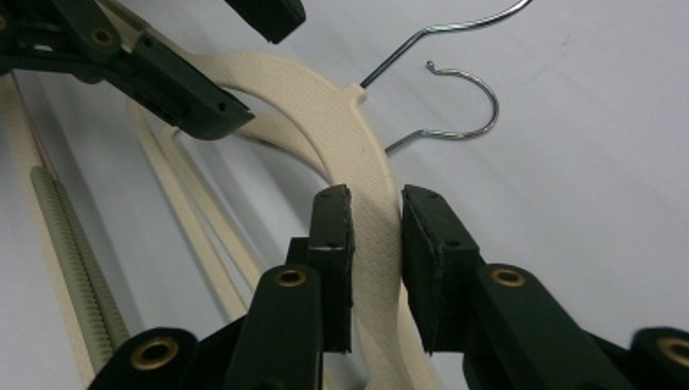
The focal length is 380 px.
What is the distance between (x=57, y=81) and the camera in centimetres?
20.4

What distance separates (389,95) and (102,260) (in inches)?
5.92

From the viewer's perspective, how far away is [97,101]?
7.72 inches

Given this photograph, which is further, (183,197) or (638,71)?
(638,71)

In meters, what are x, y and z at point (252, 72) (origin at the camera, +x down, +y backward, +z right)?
(-0.040, -0.124, -0.030)

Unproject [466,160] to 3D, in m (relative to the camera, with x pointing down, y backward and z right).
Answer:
(-0.016, -0.176, 0.056)

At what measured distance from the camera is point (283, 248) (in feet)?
0.504

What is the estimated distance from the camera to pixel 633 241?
15.5 cm

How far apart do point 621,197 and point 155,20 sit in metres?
0.268

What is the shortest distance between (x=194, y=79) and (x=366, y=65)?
12.0cm

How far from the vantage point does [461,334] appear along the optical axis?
0.074m

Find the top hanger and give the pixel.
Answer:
[366,160]

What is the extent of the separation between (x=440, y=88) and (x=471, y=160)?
48mm

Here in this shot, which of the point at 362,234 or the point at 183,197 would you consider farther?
the point at 183,197

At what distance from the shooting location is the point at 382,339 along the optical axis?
87 millimetres

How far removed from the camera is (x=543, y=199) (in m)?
0.165

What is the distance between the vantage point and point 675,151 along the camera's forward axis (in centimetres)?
17.9
